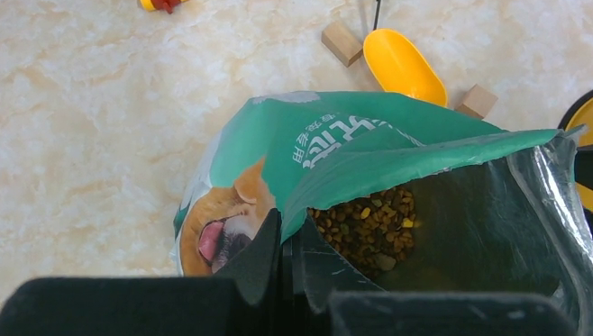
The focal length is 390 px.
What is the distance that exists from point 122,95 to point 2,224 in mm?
224

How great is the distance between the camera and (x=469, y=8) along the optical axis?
0.50m

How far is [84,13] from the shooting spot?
522 mm

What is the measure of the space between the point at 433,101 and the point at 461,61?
0.09m

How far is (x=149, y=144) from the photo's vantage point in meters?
0.49

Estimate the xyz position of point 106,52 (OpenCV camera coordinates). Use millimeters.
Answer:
(-255, -155, 512)

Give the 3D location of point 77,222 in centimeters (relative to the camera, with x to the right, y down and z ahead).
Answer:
(-27.6, 6.9, 48.3)

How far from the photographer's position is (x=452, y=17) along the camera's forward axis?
497 mm

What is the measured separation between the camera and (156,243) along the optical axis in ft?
1.56

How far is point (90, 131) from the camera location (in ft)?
1.64

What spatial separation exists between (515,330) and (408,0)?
0.54 m

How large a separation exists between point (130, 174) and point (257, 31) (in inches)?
9.71

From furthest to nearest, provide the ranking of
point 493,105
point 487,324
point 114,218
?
point 114,218
point 493,105
point 487,324

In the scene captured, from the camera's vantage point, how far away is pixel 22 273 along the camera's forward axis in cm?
47.7

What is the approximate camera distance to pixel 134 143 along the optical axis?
1.619 ft

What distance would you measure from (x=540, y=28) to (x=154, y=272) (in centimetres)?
56.8

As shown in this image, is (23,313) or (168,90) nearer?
(23,313)

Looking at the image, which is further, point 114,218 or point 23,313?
point 114,218

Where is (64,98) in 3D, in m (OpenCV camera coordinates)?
(-0.308, -0.092, 0.506)

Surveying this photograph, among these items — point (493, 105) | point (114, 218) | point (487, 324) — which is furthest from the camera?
point (114, 218)

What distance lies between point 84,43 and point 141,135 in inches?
6.13

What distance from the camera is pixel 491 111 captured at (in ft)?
1.57
